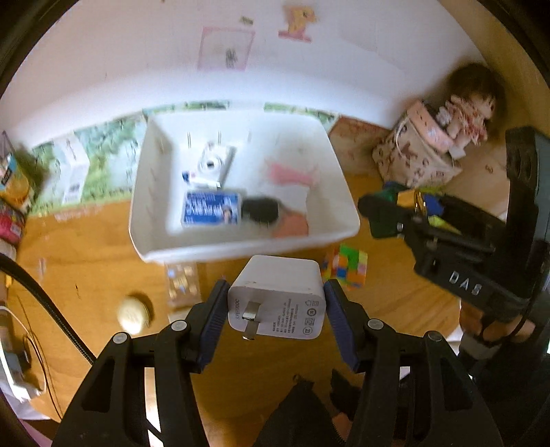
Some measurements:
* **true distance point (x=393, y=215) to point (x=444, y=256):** 5 centimeters
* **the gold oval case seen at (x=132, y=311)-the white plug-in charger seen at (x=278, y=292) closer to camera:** the white plug-in charger
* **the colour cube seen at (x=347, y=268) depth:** 30 centimeters
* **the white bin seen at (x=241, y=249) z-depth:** 26 centimeters
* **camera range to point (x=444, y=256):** 8 centimeters
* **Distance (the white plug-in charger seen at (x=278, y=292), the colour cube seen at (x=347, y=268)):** 23 centimeters
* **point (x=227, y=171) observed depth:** 36 centimeters
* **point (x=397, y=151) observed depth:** 40 centimeters
